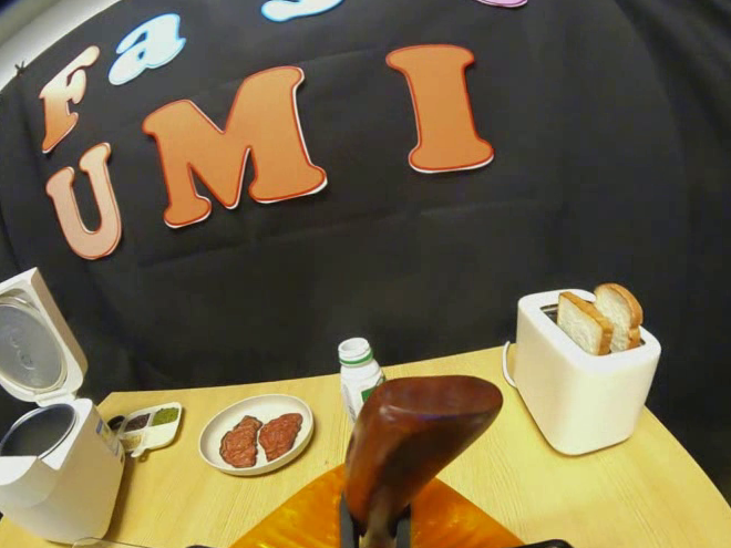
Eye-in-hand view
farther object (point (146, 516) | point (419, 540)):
point (146, 516)
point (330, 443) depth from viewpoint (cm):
46.1
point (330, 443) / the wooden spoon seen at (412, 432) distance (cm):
46.9
